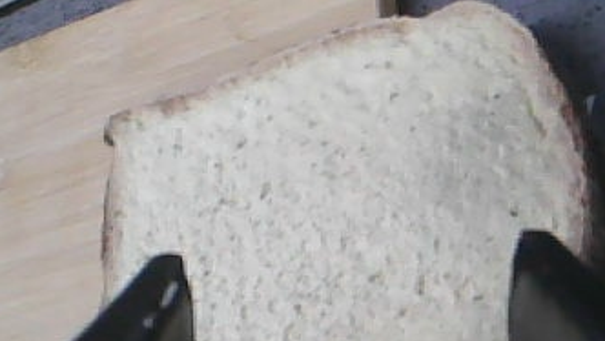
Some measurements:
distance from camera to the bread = 8.9 in.
